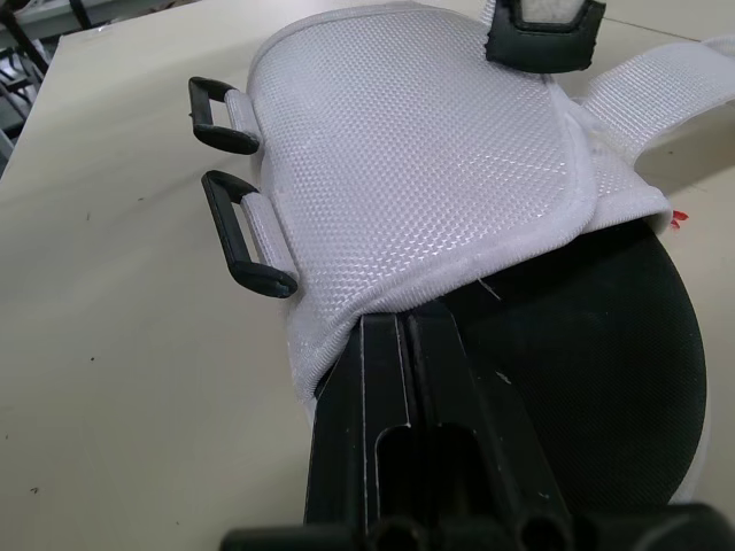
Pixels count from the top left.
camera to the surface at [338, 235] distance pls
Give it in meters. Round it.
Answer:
0.10 m
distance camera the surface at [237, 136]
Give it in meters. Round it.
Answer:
0.11 m
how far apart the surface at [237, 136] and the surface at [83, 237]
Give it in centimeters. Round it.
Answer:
11 cm
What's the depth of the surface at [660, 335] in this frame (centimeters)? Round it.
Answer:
9 cm
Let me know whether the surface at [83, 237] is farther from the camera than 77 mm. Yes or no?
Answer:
yes
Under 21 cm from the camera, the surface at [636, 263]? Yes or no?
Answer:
yes
